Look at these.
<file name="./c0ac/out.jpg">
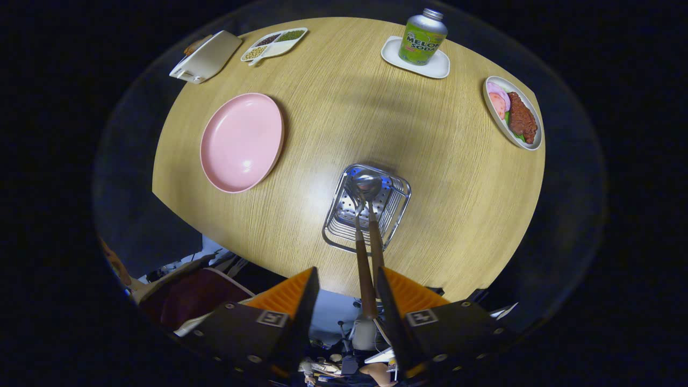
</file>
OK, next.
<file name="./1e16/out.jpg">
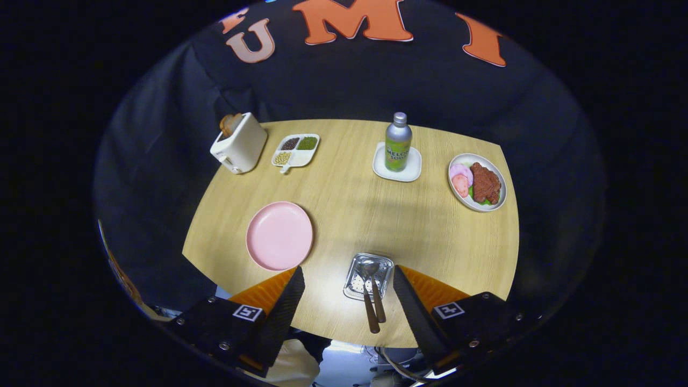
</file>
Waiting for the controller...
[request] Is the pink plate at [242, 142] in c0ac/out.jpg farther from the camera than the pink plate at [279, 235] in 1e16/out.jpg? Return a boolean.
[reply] false
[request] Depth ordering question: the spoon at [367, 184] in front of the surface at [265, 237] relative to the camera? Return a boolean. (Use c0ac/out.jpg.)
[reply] true
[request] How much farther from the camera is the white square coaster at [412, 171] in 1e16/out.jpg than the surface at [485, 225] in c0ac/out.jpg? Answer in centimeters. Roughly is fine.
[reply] 18cm
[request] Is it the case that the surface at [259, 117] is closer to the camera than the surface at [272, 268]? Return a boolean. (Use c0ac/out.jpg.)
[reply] true
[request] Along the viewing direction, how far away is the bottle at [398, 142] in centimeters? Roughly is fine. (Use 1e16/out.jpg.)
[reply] 33cm
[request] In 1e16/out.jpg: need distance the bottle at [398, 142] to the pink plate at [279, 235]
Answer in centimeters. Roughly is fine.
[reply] 37cm
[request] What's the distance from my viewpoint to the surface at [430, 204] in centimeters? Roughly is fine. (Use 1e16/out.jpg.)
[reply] 39cm
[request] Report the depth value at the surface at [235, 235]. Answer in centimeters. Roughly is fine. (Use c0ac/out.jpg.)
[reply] 30cm
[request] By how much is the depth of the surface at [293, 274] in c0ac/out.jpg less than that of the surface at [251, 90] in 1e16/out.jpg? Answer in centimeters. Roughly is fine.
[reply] 32cm
